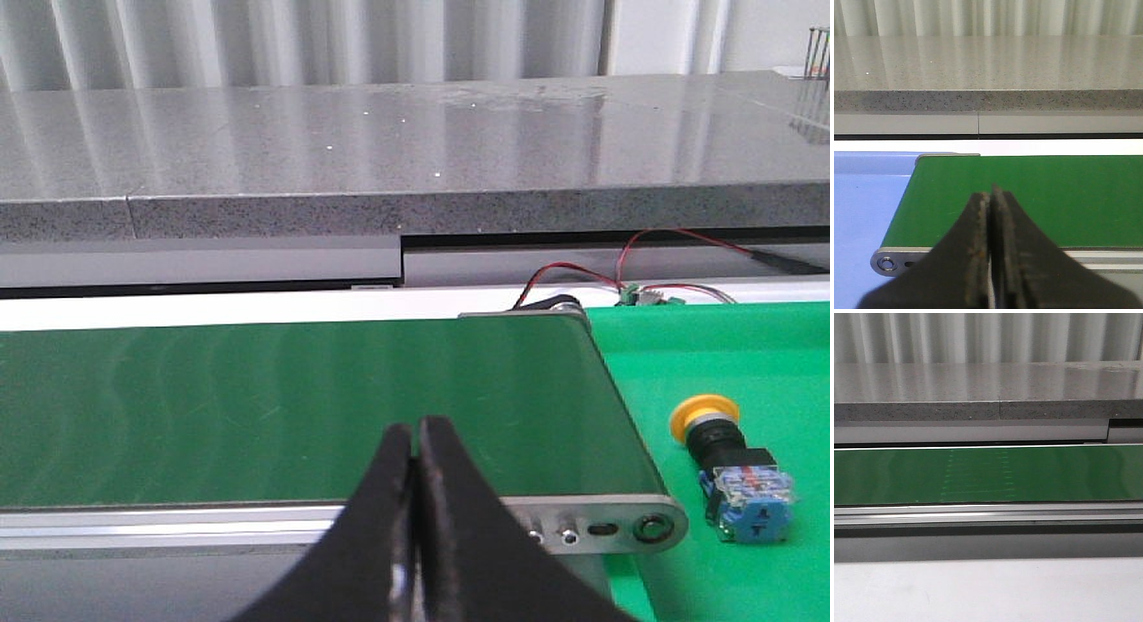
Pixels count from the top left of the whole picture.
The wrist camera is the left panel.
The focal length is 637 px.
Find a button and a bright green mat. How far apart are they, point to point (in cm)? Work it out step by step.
Button: pixel (729, 464), depth ≈ 32.3 cm
Bright green mat: pixel (727, 350), depth ≈ 46.4 cm
Difference in the image plane ≈ 8.2 cm
Depth difference = 46.4 - 32.3 = 14.1 cm
Straight-line distance = √(difference in the image plane² + depth difference²) = √(8.2² + 14.1²) = 16.3 cm
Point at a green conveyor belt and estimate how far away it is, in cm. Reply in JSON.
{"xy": [299, 408], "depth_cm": 31.5}
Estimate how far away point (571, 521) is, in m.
0.25
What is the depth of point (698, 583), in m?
0.30
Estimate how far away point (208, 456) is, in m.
0.29
